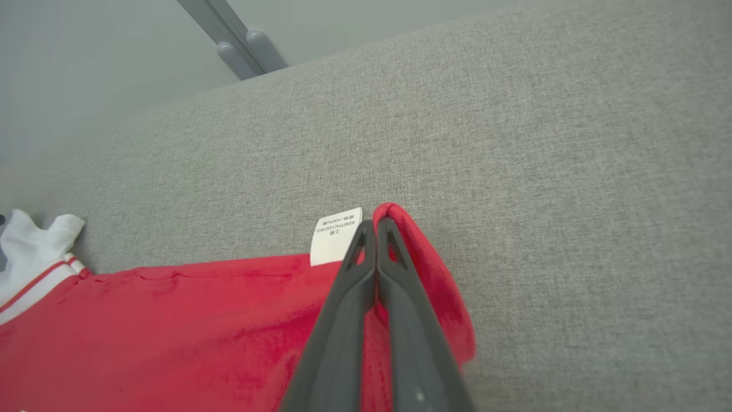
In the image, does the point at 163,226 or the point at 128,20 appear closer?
the point at 163,226

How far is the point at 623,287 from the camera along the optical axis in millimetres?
113

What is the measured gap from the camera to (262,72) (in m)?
0.59

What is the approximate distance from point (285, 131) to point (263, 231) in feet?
0.25

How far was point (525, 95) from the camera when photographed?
0.16 metres

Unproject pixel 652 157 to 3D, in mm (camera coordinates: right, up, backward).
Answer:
(139, 23, -130)

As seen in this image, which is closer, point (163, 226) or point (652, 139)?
point (652, 139)

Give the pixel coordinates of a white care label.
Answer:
[337,234]

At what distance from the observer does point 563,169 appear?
0.455 feet

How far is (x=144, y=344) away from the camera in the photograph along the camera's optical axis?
150 millimetres

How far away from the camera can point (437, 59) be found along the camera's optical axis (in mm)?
194

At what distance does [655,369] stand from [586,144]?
0.334ft

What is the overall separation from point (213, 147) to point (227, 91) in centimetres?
7.1

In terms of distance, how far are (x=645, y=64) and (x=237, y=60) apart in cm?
62.3

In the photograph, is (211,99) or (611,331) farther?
(211,99)

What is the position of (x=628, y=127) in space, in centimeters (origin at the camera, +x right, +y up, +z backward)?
(13.4, 3.9, -13.9)

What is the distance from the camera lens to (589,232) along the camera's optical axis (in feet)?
0.41

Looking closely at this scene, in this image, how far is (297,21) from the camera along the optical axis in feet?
1.63

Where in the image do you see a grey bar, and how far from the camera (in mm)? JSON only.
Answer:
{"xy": [239, 43], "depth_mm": 533}
